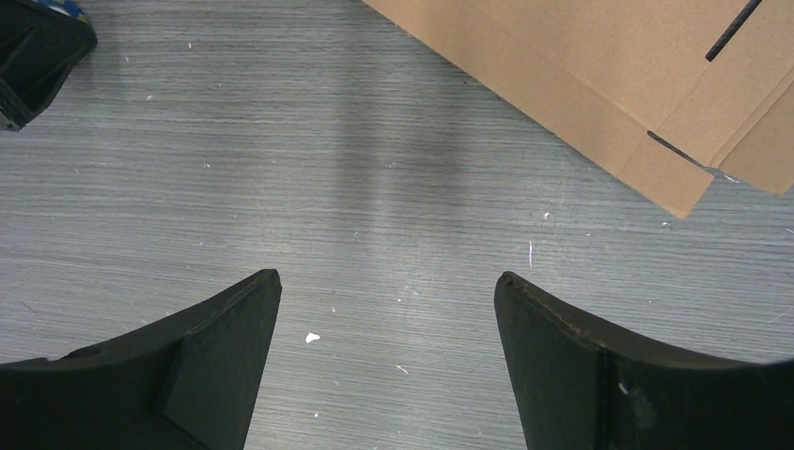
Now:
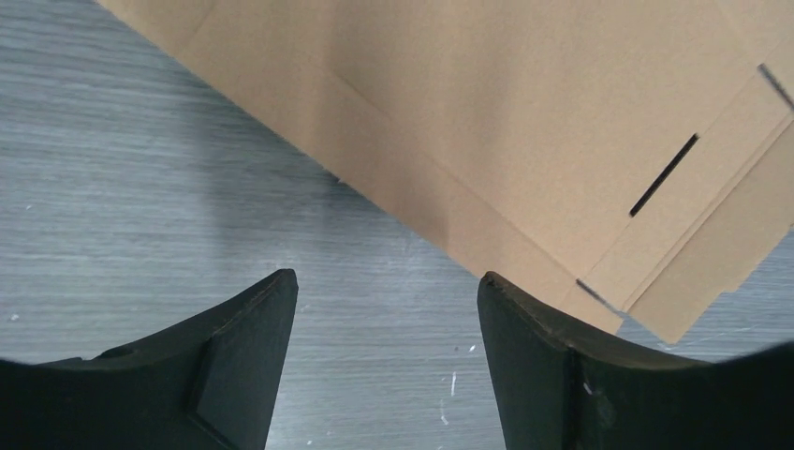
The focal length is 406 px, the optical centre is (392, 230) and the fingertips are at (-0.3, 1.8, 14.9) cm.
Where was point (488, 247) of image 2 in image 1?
[544, 94]
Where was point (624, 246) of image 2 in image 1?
[703, 93]
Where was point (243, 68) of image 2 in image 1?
out of view
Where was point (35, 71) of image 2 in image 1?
out of view
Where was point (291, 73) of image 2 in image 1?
out of view
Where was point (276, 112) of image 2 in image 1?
out of view
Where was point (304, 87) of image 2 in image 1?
out of view
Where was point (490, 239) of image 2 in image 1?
[544, 87]
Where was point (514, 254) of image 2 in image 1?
[570, 100]
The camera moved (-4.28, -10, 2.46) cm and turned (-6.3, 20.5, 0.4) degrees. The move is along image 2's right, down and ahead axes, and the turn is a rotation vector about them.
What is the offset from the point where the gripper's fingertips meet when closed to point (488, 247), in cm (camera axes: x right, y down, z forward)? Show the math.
In image 1: (544, 94)
Lens distortion: small
Corrected for the turn = (544, 94) rotated by (6.3, -20.5, -0.4) degrees = (394, 52)
Shift in y = 52 - 247 = -195 px
Pixels from centre = 52 - 230 = -178 px
Depth = (focal length * move down - pixels from centre * move ahead) / shift = (406 * (-10) - (-178) * 2.46) / (-195) = (-4060 - (-437.88)) / (-195) = -3622.12 / (-195) = 18.6 cm
Right of the camera = (x - centre x) * depth / focal length = (488 - 392) * 18.6 / 406 = 4.4 cm
Down from the camera = (y - centre y) * depth / focal length = (247 - 230) * 18.6 / 406 = 0.8 cm
Offset = (right, down, depth) - fingertips = (4.4, 0.8, 18.6) - (-0.3, 1.8, 14.9) = (4.7, -1.0, 3.7) cm
Would the fingertips close on that exact spot? no
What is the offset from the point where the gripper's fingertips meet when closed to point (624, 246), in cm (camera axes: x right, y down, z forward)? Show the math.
In image 1: (703, 93)
Lens distortion: small
Corrected for the turn = (703, 93) rotated by (6.3, -20.5, -0.4) degrees = (522, 69)
Shift in y = 69 - 246 = -177 px
Pixels from centre = 69 - 230 = -161 px
Depth = (focal length * move down - pixels from centre * move ahead) / shift = (406 * (-10) - (-161) * 2.46) / (-177) = (-4060 - (-396.06)) / (-177) = -3663.94 / (-177) = 20.7 cm
Right of the camera = (x - centre x) * depth / focal length = (624 - 392) * 20.7 / 406 = 11.8 cm
Down from the camera = (y - centre y) * depth / focal length = (246 - 230) * 20.7 / 406 = 0.8 cm
Offset = (right, down, depth) - fingertips = (11.8, 0.8, 20.7) - (-0.3, 1.8, 14.9) = (12.1, -1.0, 5.8) cm
Would the fingertips close on that exact spot? no
